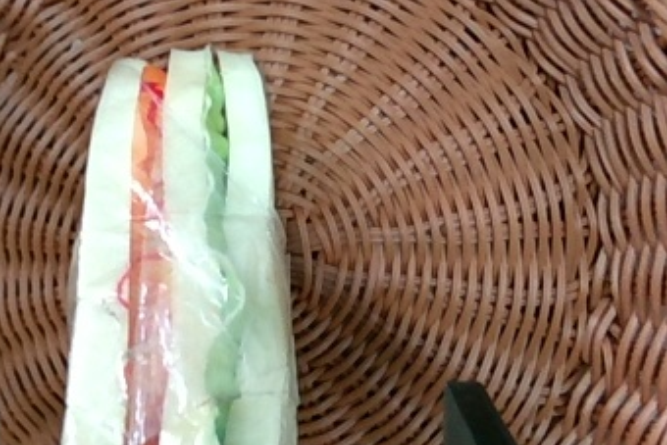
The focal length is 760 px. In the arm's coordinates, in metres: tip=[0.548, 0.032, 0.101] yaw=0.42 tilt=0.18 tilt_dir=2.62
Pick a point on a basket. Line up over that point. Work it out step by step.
Basket: at (532, 189)
Going straight down, the gripper lands at: (219, 349)
Offset right in the picture ≈ 0.087 m
Offset up in the picture ≈ 0.027 m
Picture right, in the arm's axes = (cos(yaw), sin(yaw)) = (cos(0.42), sin(0.42)) = (0.913, 0.408)
Picture up, in the arm's axes = (-sin(yaw), cos(yaw)) = (-0.408, 0.913)
Move = offset right · picture right + offset up · picture up = 0.087 · (0.913, 0.408) + 0.027 · (-0.408, 0.913) = (0.068, 0.060) m
Goal = tip + move = (0.548, 0.032) + (0.068, 0.060) = (0.616, 0.092) m
Length of the move = √(0.068² + 0.060²) = 0.091 m
Lined up already (within 0.02 m)? 0.091 ≥ 0.02, so no
